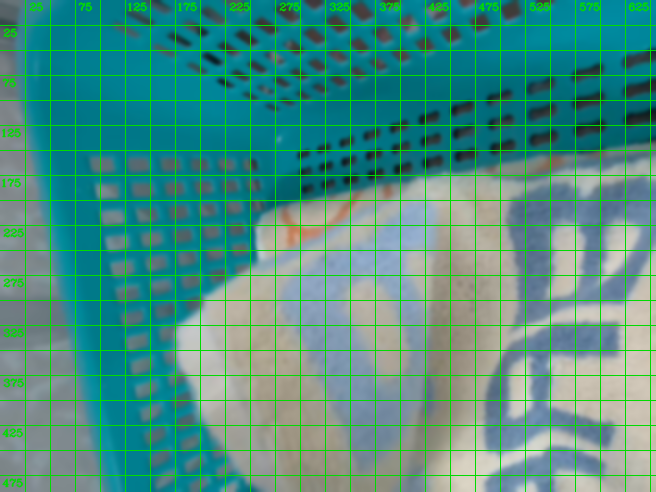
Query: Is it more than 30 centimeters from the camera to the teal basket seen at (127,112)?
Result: no
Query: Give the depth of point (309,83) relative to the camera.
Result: 17.4 centimeters
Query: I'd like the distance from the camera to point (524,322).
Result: 9.9 centimeters
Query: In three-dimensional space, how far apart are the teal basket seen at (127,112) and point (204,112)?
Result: 3.2 centimeters
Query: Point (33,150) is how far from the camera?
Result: 16.9 centimeters
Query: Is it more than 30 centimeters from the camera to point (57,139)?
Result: no
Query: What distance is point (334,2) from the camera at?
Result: 12.7 centimeters
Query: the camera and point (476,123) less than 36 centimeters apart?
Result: yes
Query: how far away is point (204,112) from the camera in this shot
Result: 19.2 centimeters
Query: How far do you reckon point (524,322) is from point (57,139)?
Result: 18.9 centimeters
